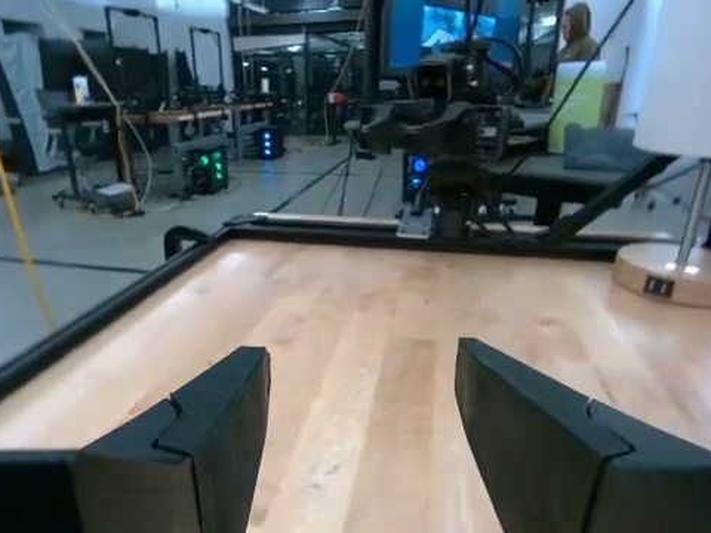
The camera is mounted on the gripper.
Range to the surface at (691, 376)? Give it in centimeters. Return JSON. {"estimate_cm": 43.5}
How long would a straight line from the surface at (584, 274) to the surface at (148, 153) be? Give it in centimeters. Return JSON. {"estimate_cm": 479.5}
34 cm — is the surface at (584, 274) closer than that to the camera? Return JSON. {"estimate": false}
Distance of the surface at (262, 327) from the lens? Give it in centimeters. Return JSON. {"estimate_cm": 50.6}
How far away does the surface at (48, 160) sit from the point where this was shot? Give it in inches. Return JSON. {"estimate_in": 193.9}
